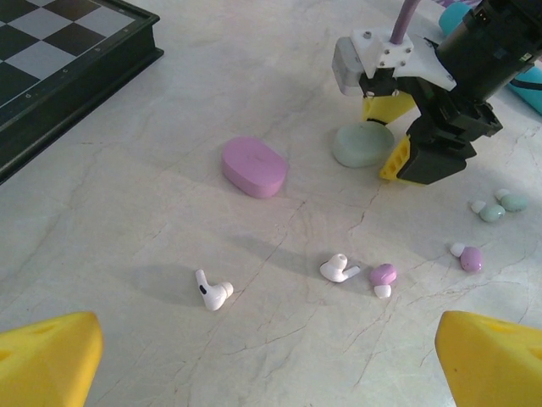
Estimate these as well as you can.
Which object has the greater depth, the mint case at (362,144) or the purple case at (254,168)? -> the mint case
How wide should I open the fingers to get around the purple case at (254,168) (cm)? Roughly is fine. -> 6cm
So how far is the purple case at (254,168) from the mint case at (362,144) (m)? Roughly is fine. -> 0.11m
